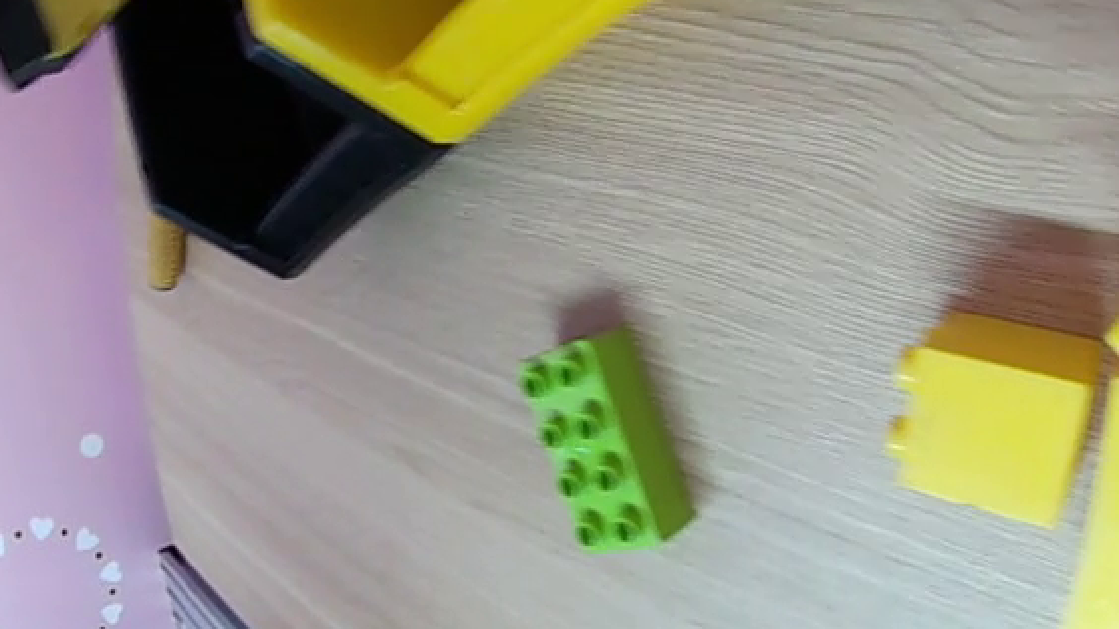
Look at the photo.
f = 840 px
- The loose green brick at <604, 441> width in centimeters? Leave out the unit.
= 3.7
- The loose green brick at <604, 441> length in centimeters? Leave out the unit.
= 6.3
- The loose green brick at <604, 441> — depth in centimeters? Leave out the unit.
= 23.7
